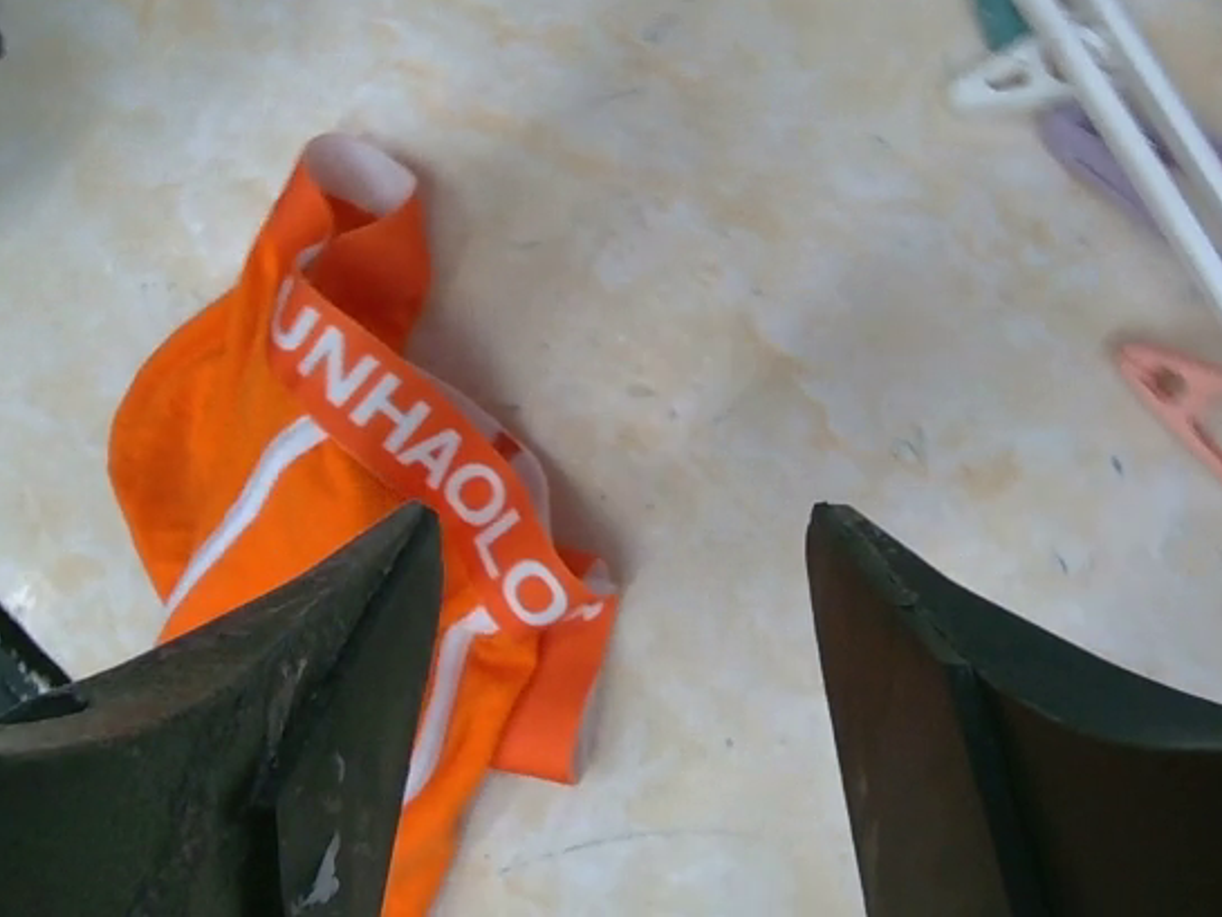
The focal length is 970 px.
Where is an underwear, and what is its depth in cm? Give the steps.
Location: (288, 429)
Opposite edges: (165, 624), (526, 450)
Apparent span = sqrt((526 - 165)^2 + (624 - 450)^2) = 401 px
Real span ≈ 12.5 cm
Depth = focal length * real span / apparent span = 970 * 12.5 / 401 = 30.2 cm
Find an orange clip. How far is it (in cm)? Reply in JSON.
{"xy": [1180, 384], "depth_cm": 28.1}
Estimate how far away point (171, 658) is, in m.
0.085
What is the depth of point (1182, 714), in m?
0.071
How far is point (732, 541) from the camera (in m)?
0.313
